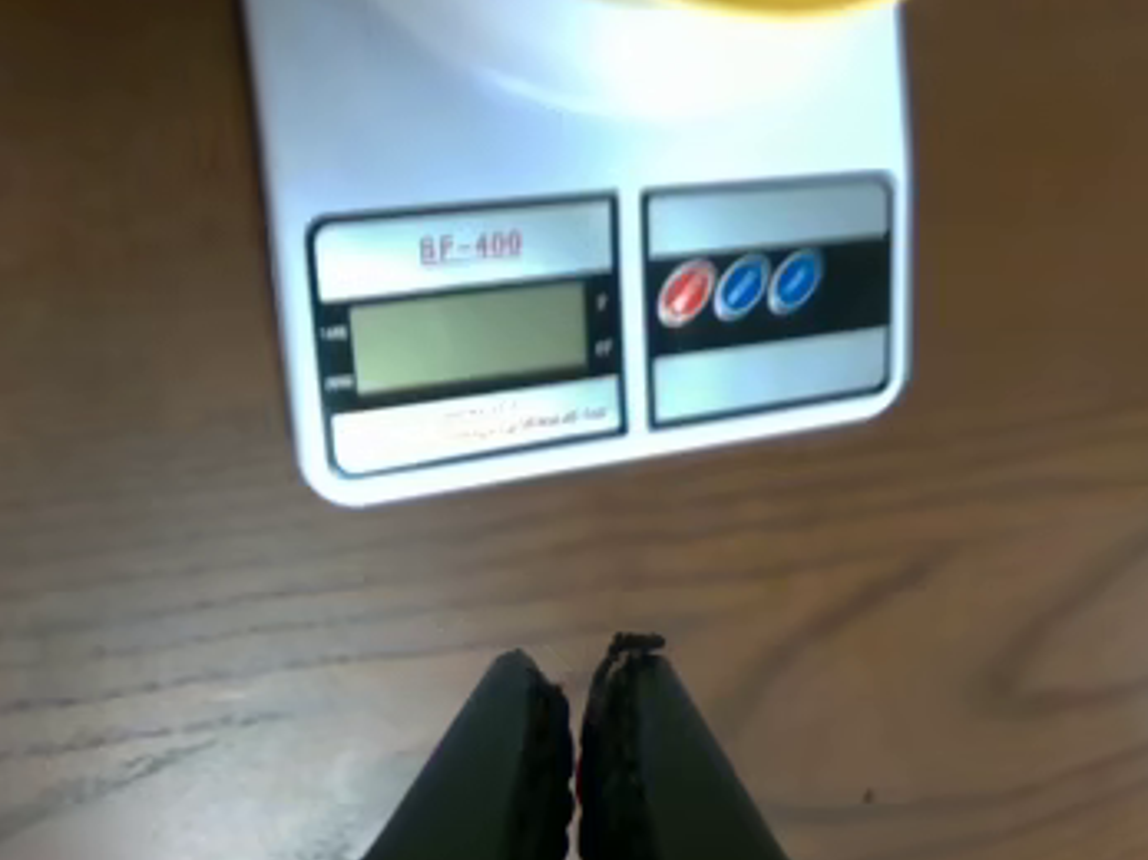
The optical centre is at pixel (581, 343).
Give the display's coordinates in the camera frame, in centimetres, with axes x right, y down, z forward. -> (-2.0, -0.1, 23.3)
